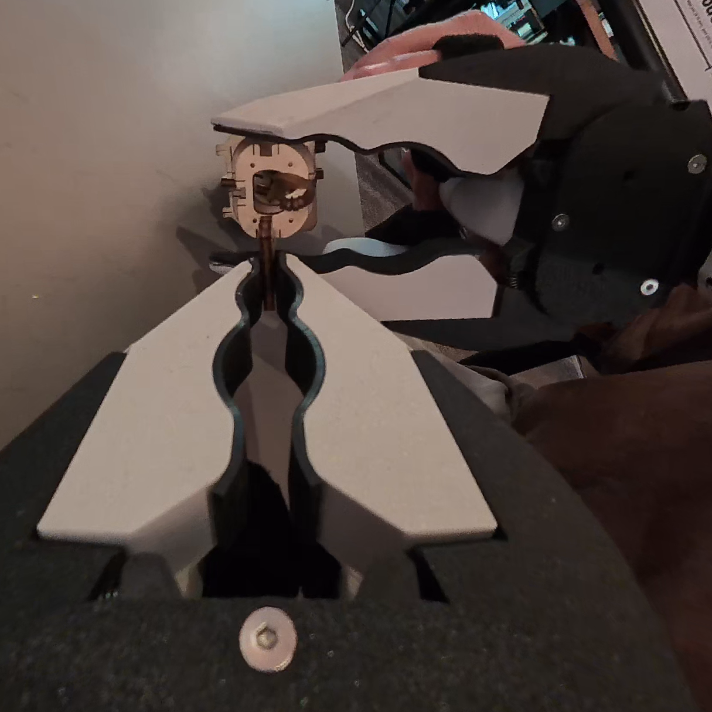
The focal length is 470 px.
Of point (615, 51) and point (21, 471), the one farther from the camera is point (615, 51).
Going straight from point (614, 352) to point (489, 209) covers 0.25m.
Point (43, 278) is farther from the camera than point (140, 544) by 0.06m.
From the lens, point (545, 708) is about 0.05m away.
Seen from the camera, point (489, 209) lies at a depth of 0.18m.
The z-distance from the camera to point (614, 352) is 0.38m.
